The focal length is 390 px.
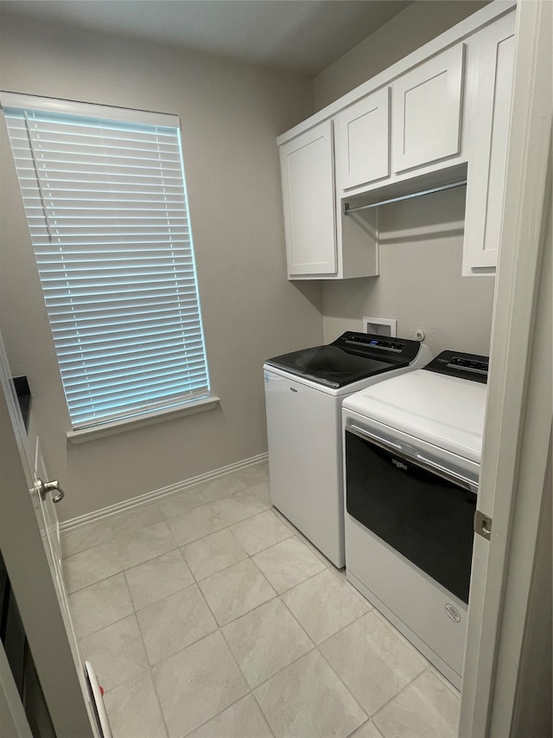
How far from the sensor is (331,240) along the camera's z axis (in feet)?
7.04

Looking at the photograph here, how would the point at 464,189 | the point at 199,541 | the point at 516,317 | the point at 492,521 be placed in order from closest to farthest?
the point at 516,317 → the point at 492,521 → the point at 464,189 → the point at 199,541

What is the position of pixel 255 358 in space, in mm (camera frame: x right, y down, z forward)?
(-145, -71, 2652)

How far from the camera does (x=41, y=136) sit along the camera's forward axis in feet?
6.08

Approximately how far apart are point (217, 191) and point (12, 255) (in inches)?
45.0

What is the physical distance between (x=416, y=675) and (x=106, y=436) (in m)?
1.88

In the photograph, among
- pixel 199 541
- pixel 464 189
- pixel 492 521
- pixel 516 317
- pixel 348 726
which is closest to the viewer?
pixel 516 317

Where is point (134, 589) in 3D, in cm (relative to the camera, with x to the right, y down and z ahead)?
(-68, 105, 184)

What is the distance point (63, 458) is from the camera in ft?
7.17

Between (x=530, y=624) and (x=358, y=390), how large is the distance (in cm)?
105

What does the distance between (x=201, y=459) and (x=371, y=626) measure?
4.74 ft

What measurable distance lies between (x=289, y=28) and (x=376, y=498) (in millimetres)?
2265

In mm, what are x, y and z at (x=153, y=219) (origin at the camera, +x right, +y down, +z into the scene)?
(-697, -846, 2186)

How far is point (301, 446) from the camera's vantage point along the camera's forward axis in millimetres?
1924

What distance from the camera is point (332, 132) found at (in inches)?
77.8

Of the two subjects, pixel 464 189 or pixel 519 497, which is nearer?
pixel 519 497

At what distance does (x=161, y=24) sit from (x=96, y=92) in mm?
443

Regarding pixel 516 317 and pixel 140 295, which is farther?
pixel 140 295

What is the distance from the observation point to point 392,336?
7.42ft

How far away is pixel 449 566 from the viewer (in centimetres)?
125

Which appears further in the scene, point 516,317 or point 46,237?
point 46,237

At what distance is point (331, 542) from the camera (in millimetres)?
1854

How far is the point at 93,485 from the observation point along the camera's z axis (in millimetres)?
2297
